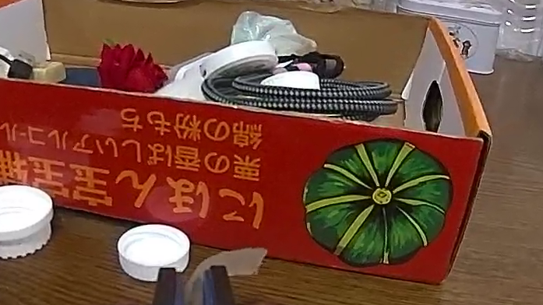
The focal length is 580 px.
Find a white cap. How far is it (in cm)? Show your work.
Pixel: (148, 248)
Edge pixels: (118, 252), (189, 252)
Apparent size = 189 - 118 = 71 px
Real size ≈ 3.0 cm
Distance = focal length * real size / apparent size = 580 * 3.0 / 71 = 24.5 cm
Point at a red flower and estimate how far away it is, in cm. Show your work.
Pixel: (126, 69)
Edge pixels: (99, 64), (164, 71)
Apparent size = sqrt((164 - 99)^2 + (71 - 64)^2) = 65 px
Real size ≈ 3.9 cm
Distance = focal length * real size / apparent size = 580 * 3.9 / 65 = 34.8 cm
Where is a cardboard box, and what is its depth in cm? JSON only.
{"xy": [329, 192], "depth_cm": 22.7}
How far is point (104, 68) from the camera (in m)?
0.335
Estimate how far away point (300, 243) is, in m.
0.243
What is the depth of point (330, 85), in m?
0.282
